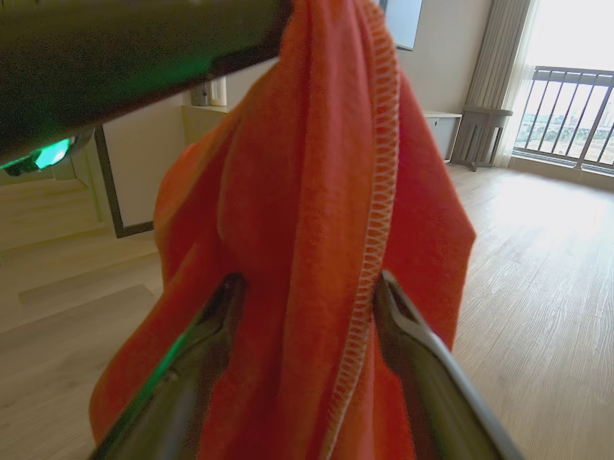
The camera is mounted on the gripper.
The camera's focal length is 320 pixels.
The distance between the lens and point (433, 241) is 0.4 ft.
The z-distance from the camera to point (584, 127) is 9.6 ft.
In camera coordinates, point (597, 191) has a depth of 8.7 ft.
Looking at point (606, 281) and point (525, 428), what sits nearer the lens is point (525, 428).
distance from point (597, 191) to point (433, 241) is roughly 11.6 ft
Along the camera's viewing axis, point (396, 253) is 0.4 ft out.
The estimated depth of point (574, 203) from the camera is 7.4 ft.
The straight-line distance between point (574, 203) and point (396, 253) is 9.5 ft.
